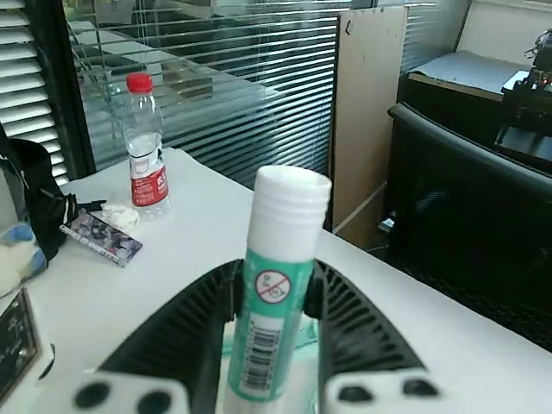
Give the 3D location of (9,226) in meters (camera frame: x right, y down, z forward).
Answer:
(-0.313, 0.022, 0.442)

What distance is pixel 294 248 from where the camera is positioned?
0.120 meters

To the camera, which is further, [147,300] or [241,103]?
[241,103]

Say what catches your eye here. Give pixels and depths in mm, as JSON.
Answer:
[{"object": "glue stick", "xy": [280, 216], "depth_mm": 117}]

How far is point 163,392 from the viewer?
74 mm

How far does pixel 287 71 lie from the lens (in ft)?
3.502

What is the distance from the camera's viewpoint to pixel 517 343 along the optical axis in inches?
18.86

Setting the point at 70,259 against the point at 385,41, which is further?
the point at 385,41

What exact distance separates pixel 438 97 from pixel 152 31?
1071 mm

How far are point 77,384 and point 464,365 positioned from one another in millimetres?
468

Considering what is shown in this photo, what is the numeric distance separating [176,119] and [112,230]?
382 millimetres

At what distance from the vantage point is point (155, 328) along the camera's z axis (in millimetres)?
97

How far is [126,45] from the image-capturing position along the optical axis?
0.716 metres

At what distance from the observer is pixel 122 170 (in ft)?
2.368

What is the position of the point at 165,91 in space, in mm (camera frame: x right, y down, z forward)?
(-251, -241, 814)

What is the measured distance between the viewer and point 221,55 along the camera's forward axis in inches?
34.82

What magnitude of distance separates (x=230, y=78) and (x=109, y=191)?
0.424m

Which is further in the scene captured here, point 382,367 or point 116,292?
point 116,292
